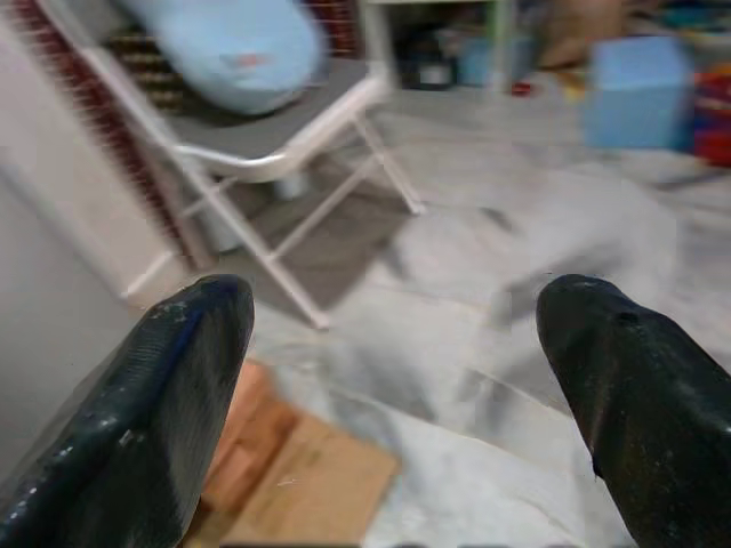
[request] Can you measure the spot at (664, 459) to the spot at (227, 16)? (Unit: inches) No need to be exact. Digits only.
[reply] 37
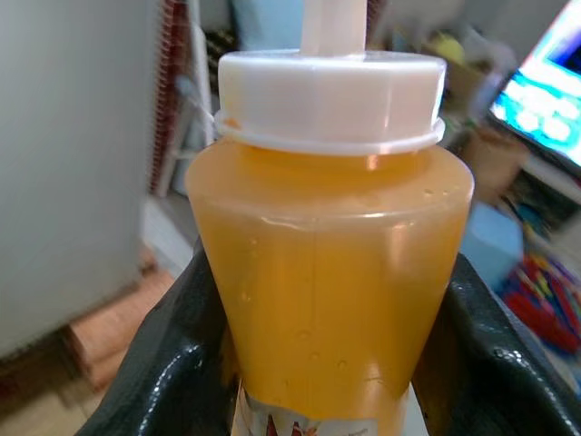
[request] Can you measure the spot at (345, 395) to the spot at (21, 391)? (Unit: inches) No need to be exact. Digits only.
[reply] 38
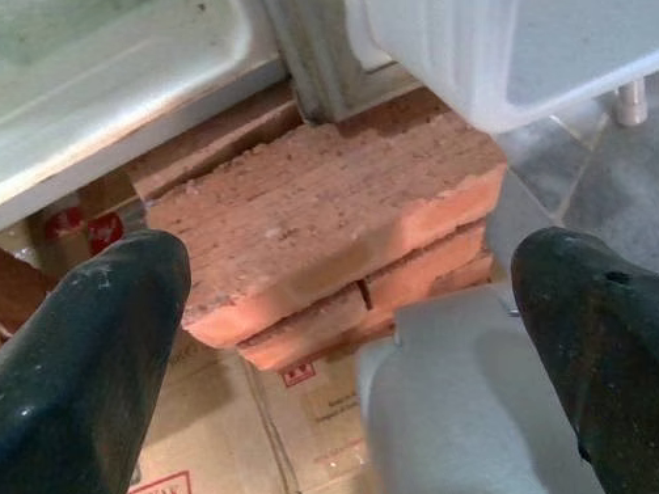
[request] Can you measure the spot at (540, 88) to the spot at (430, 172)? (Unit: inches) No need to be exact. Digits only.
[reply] 4
